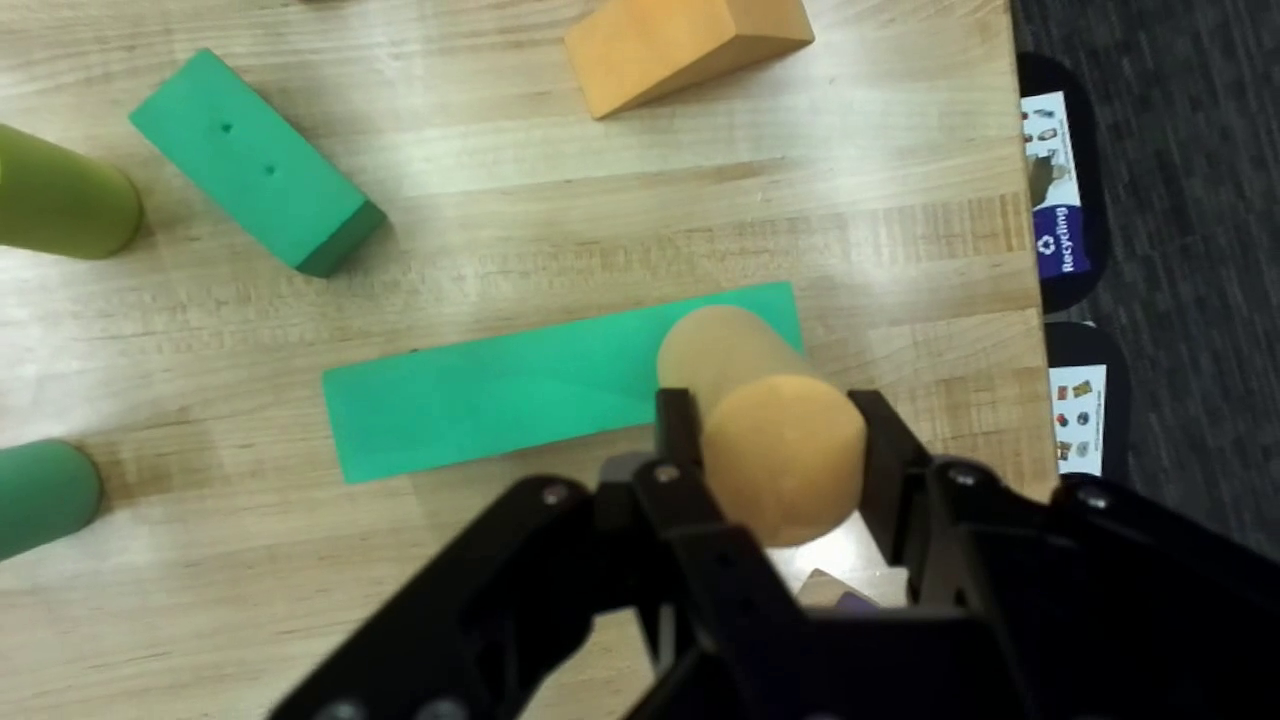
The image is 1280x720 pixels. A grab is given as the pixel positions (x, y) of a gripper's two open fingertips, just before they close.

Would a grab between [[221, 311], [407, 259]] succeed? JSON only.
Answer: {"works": false, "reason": "slips"}

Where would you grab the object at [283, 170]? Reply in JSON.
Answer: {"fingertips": [[222, 233], [334, 124]]}

